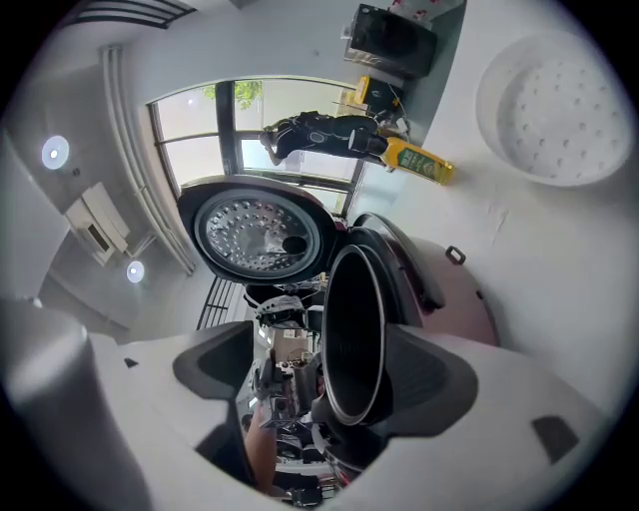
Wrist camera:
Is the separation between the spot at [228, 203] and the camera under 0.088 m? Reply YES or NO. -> NO
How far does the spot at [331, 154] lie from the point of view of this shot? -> About 1.49 m
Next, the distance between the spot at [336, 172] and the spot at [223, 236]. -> About 2.98 m
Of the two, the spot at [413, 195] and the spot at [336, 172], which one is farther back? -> The spot at [336, 172]
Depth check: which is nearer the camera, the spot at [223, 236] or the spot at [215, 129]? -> The spot at [223, 236]
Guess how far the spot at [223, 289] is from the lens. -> About 3.98 m
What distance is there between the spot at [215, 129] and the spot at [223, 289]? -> About 4.05 m
